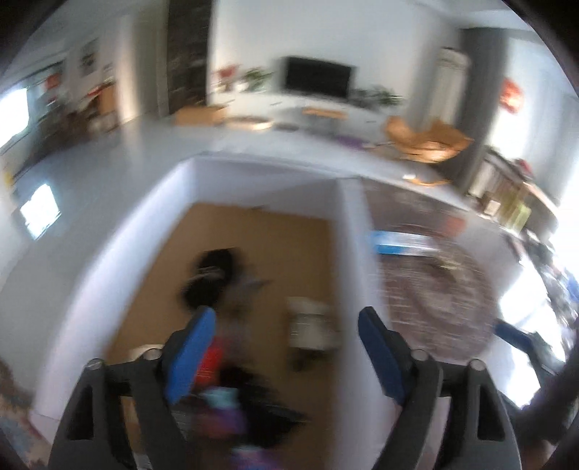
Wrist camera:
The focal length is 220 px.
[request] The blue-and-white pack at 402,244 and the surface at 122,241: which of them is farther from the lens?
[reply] Looks like the blue-and-white pack at 402,244.
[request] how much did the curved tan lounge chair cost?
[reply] i can't tell what the chair cost from a photo.
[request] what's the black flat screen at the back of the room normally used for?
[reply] it's normally used for watching shows, films or other video.
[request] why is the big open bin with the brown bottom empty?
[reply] it isn't empty, there are several items lying inside it.
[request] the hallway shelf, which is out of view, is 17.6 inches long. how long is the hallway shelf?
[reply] the hallway shelf is 17.6 inches long.
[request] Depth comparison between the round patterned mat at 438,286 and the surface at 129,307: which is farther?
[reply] Farther: the round patterned mat at 438,286
